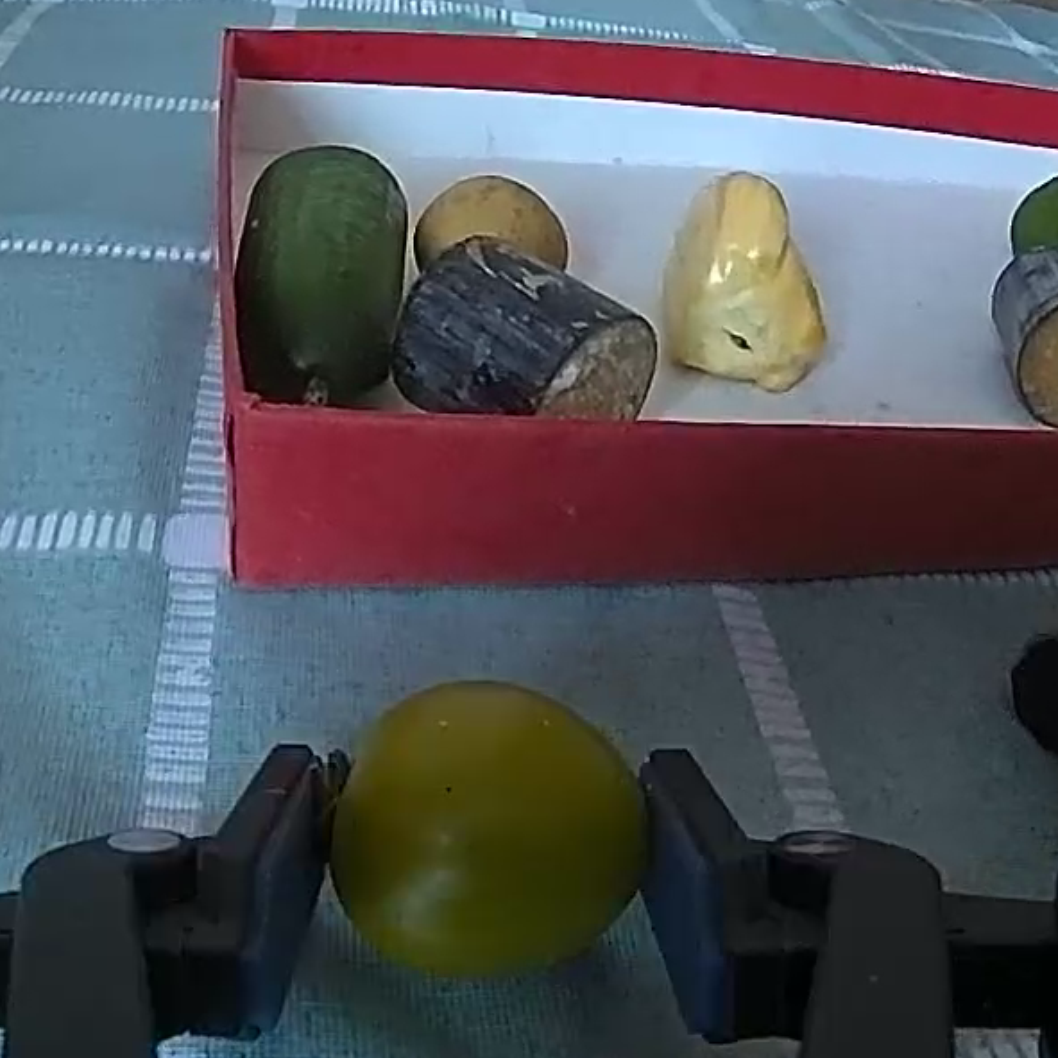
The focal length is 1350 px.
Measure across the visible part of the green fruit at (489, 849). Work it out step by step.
Actual span: about 3.2 cm
Opposite edges: (489, 681), (489, 978)
Span in the image = 978 - 681 = 297 px
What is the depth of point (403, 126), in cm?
35.9
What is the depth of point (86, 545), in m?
0.214
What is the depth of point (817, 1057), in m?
0.072
